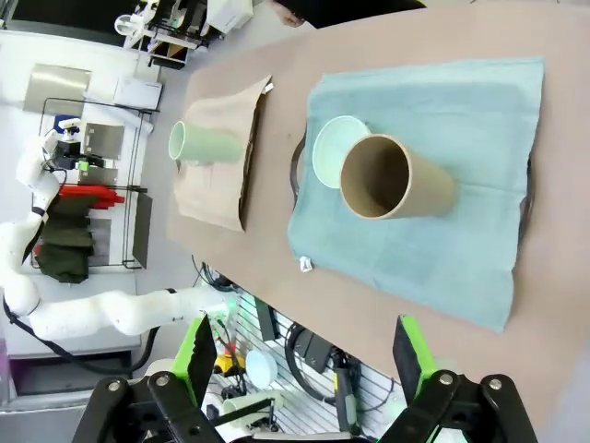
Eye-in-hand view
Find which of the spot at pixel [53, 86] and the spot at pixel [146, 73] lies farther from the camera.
the spot at pixel [146, 73]
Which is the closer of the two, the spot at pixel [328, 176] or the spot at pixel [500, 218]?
the spot at pixel [500, 218]
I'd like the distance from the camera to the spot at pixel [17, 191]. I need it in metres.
2.95 m
